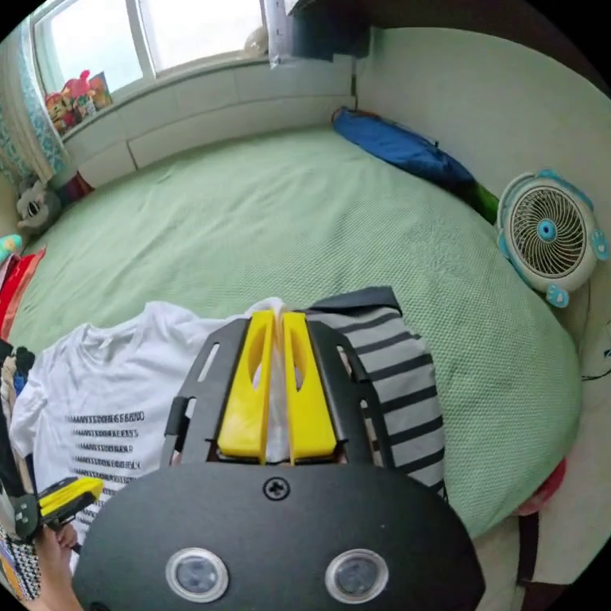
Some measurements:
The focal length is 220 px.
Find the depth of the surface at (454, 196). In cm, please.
57.7
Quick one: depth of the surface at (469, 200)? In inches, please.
22.6
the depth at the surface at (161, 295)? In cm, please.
38.7
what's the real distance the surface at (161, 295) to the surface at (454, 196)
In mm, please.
853
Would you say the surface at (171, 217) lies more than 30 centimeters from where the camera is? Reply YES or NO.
YES
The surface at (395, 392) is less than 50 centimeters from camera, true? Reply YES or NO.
YES
